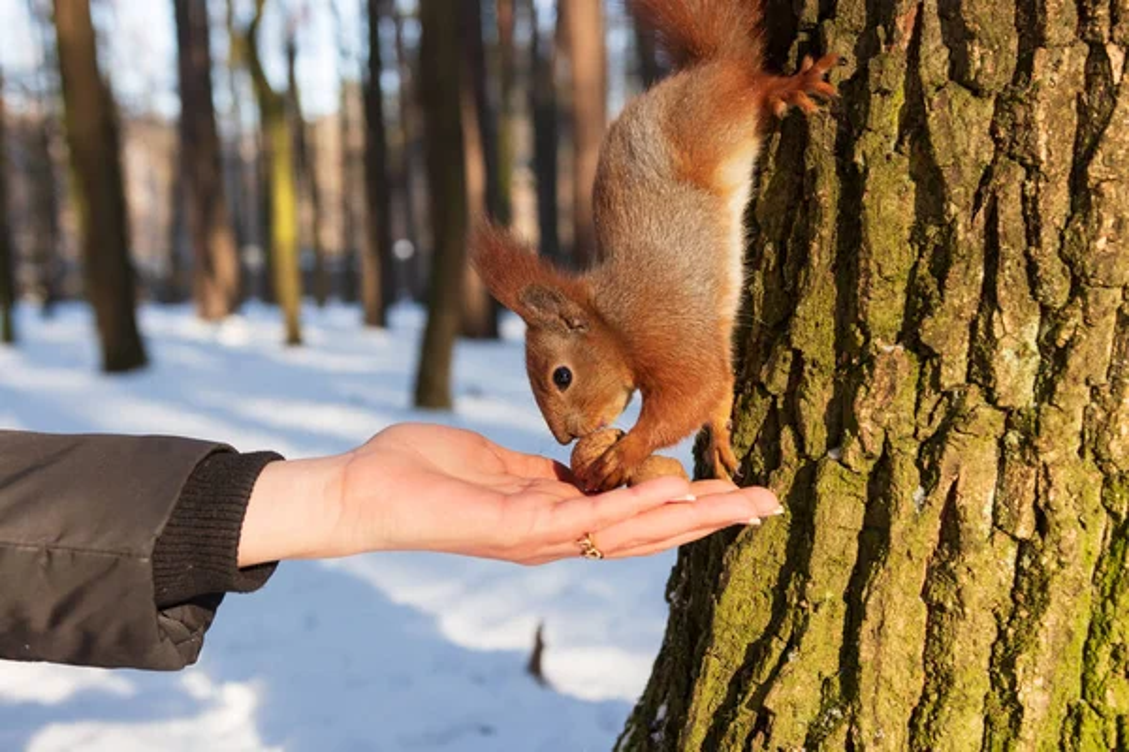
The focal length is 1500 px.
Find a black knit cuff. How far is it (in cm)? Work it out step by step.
Pixel: (209, 532)
Endpoints: (177, 604), (239, 455)
Span in pixels = √((239 − 177)² + (604 − 455)²) = 161 px
True span ≈ 7.5 cm
Distance from the camera = focal length × true span / span in pixels = 1500 × 7.5 / 161 = 69.9 cm
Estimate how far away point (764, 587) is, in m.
0.704
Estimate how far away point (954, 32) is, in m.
0.655
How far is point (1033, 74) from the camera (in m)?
0.637
